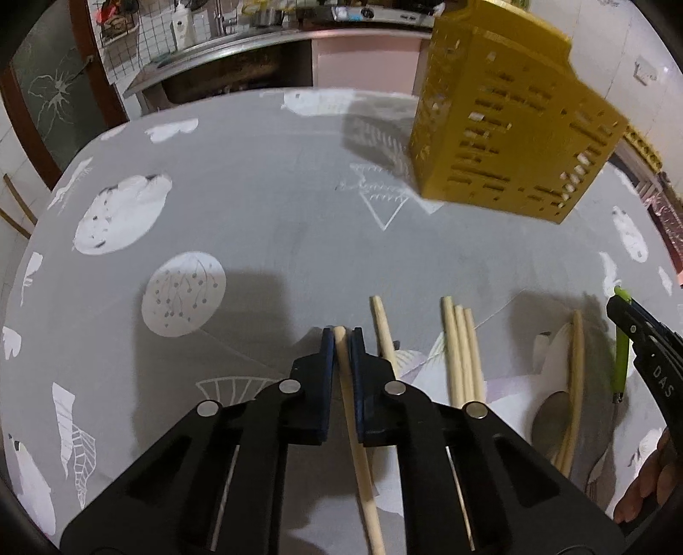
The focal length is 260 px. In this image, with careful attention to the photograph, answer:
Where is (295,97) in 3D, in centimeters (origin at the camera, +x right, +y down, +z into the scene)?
(-5.2, -19.5, 24.7)

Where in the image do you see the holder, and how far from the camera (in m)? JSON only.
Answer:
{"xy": [508, 137], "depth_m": 0.128}

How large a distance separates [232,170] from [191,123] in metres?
0.136

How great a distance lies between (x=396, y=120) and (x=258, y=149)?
0.460 ft

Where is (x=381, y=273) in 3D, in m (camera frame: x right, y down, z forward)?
(0.023, 0.001, 0.151)

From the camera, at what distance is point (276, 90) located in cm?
25.8

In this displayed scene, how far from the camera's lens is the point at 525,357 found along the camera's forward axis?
126 millimetres

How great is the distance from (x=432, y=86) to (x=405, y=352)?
0.175 m

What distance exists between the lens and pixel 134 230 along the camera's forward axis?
160 mm

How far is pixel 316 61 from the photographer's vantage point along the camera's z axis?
69.9cm

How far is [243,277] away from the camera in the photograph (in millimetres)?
146

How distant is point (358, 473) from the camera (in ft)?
0.309

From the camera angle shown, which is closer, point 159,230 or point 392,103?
point 159,230

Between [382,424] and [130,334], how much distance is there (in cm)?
15.4

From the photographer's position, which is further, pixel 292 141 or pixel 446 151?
pixel 292 141

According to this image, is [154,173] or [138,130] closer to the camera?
[154,173]

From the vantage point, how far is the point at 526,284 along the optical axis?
0.150m

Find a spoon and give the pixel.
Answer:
(551,423)

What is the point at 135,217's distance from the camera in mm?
166
